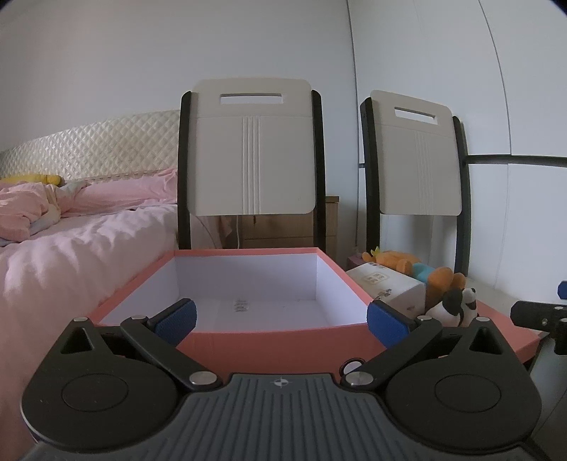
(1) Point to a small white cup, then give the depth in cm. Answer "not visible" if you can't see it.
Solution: not visible
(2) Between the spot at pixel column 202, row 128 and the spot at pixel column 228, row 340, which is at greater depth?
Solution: The spot at pixel column 202, row 128.
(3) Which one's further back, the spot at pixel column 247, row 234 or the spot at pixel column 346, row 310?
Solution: The spot at pixel column 247, row 234.
